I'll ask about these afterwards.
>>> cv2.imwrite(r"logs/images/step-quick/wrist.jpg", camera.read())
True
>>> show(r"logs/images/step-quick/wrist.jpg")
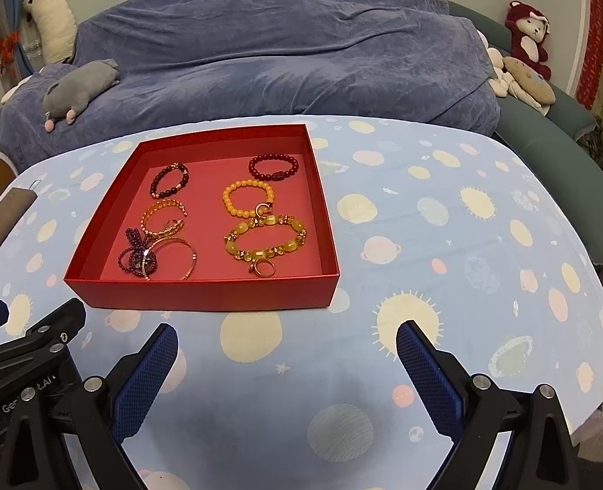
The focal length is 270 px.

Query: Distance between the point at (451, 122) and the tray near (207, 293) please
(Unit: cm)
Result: Roughly 108.1 centimeters
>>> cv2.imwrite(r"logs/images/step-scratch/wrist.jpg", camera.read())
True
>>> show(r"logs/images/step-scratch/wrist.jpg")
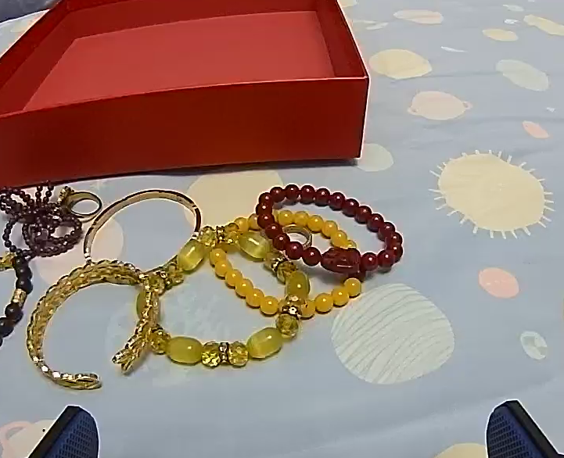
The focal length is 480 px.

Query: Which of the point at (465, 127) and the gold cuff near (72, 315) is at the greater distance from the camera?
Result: The point at (465, 127)
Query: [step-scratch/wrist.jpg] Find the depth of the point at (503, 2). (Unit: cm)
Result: Roughly 47.2 centimeters
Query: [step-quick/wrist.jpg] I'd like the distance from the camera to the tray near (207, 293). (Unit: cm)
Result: Roughly 19.7 centimeters
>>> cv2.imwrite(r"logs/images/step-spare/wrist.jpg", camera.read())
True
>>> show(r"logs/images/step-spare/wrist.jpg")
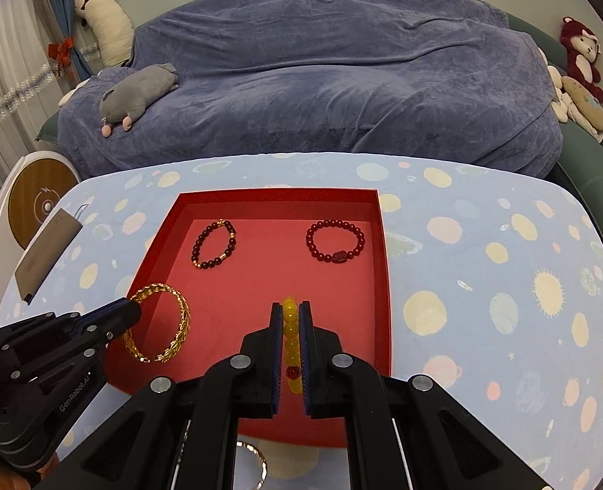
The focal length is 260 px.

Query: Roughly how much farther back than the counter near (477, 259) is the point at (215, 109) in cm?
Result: Roughly 51.1 centimeters
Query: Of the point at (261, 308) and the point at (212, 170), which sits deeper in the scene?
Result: The point at (212, 170)
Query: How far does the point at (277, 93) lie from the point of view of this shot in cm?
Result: Roughly 73.9 centimeters
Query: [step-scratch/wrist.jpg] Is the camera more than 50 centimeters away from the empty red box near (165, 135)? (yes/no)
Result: No
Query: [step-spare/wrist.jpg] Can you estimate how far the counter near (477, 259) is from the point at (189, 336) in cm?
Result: Roughly 33.2 centimeters
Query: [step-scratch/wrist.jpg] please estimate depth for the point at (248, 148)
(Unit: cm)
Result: Roughly 25.1 centimeters
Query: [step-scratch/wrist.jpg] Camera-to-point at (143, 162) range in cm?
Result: Roughly 25.4 centimeters
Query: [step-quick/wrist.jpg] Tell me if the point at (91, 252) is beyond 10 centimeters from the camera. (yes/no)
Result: Yes
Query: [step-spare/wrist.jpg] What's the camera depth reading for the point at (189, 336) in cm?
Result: Roughly 23.3 centimeters
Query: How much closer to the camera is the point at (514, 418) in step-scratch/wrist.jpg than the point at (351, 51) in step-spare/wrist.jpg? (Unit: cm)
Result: 75.9 centimeters
